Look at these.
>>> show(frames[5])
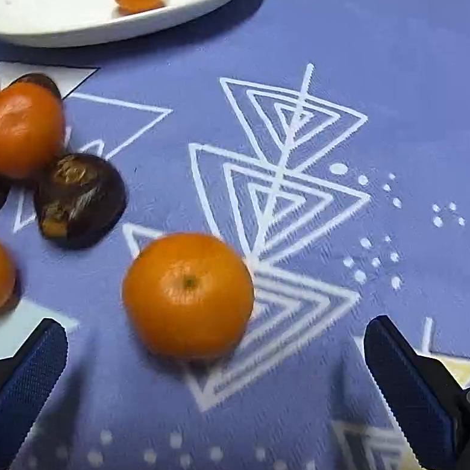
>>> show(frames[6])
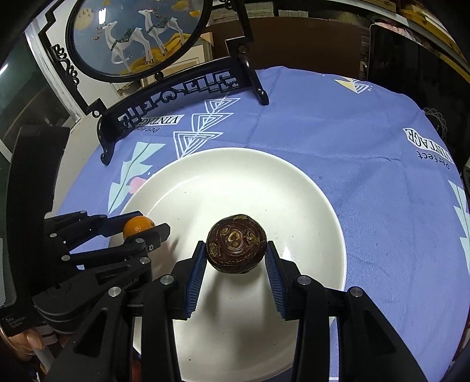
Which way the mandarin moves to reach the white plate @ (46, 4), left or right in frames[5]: left.
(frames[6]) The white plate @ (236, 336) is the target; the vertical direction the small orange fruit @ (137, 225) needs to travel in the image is down.
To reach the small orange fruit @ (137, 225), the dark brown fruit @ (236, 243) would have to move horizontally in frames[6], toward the left.
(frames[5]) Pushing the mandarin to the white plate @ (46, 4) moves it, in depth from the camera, farther
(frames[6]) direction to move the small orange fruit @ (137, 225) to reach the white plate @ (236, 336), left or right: right
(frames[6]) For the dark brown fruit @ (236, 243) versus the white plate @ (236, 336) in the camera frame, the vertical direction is up.
